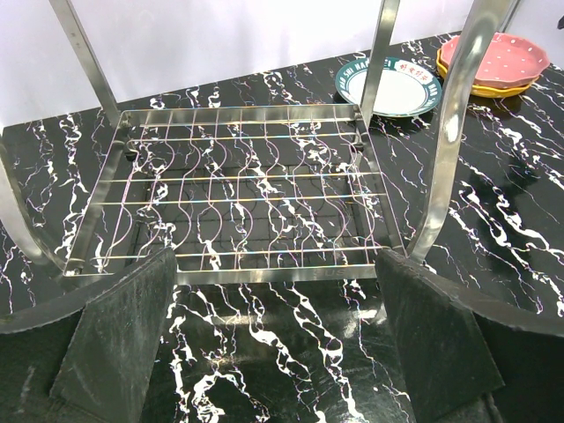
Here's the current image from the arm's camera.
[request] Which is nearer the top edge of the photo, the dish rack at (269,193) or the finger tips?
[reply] the dish rack at (269,193)
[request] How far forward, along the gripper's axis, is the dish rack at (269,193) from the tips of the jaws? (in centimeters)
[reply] approximately 27.9 centimeters
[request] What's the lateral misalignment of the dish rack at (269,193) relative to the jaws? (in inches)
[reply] 0.8 inches left
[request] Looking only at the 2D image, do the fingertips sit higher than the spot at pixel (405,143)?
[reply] no
